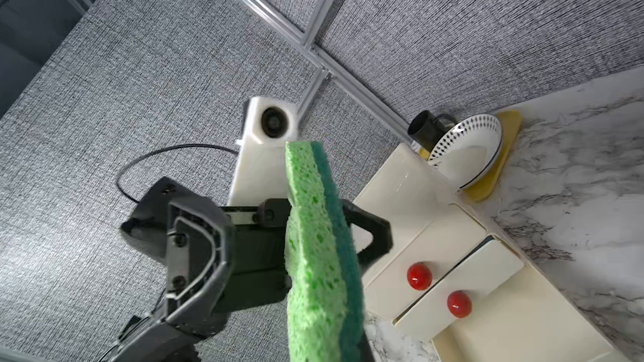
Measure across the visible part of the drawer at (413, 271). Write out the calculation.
Real span ≈ 17.3 cm
Endpoints: (372, 312), (470, 217)
Span in pixels = sqrt((470 - 372)^2 + (312 - 217)^2) = 136 px
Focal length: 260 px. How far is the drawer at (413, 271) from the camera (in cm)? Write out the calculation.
Depth = focal length * real span / span in pixels = 260 * 17.3 / 136 = 33.1 cm
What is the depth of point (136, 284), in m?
0.682
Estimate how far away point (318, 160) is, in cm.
11.7
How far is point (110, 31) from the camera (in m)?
0.661
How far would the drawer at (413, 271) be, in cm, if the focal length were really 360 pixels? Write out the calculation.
Depth = focal length * real span / span in pixels = 360 * 17.3 / 136 = 45.8 cm
